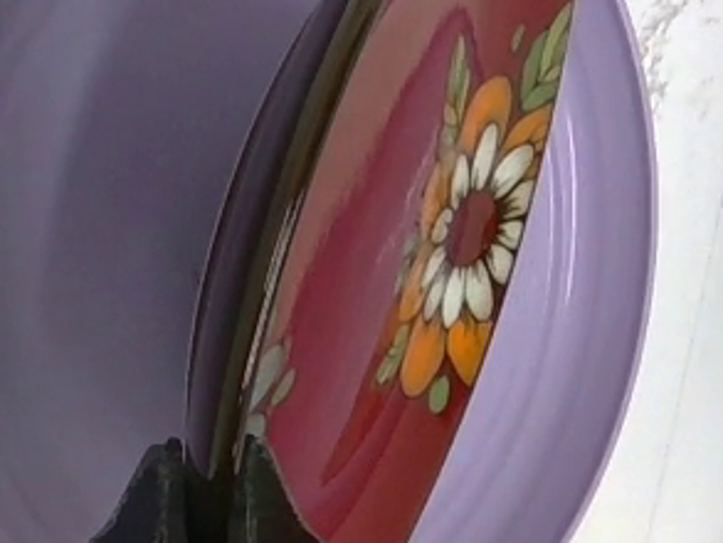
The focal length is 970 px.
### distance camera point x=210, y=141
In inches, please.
7.8 in.

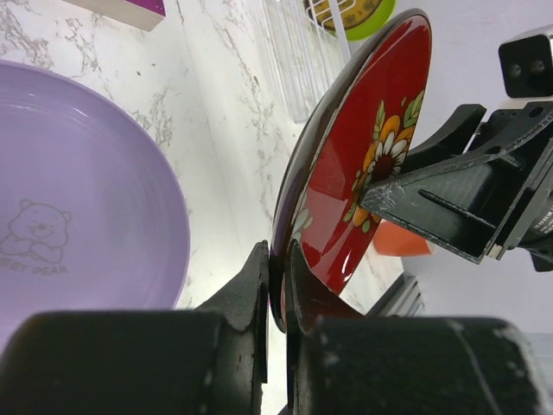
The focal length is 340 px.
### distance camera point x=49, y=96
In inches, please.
8.6 in.

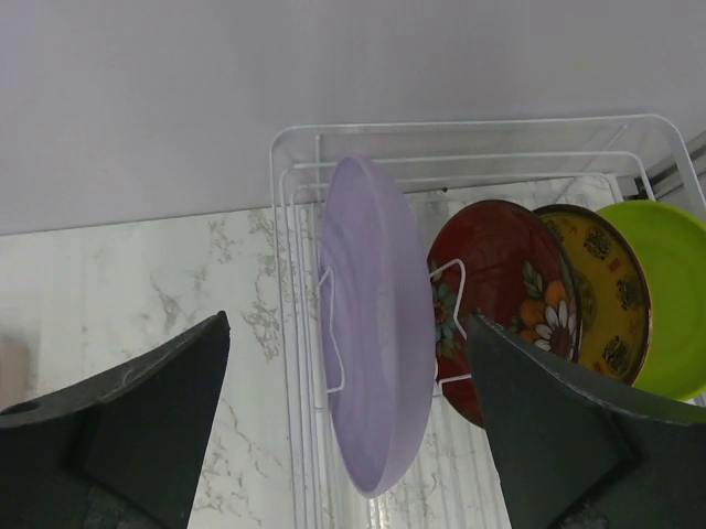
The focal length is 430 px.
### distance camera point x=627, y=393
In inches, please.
3.2 in.

